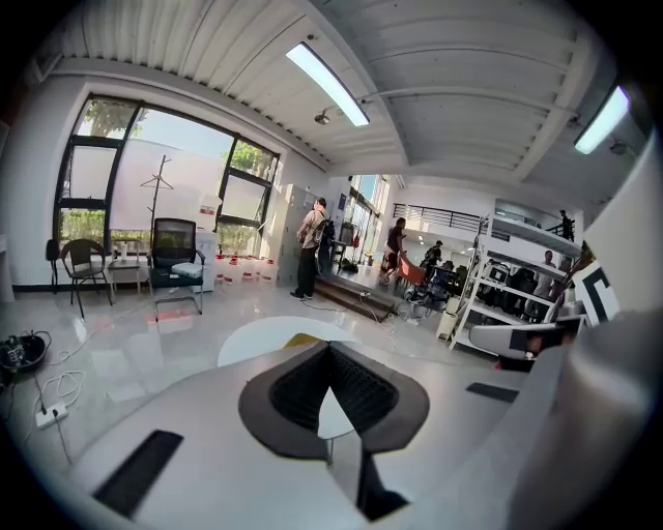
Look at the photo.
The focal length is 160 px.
Prompt: which is deeper pixel (264,248) or pixel (211,207)
Response: Pixel (264,248).

Prompt: distance camera pixel (430,321)
Response: 2.27 m.

Prompt: Pixel (222,221) vs pixel (342,159): is the first one nearer the camera? Yes or no?
Response: Yes.

Prompt: distance camera pixel (297,252)
Response: 2.79 m.

Prompt: So how far away from us is pixel (293,204) in this picture?
Response: 2.47 m.

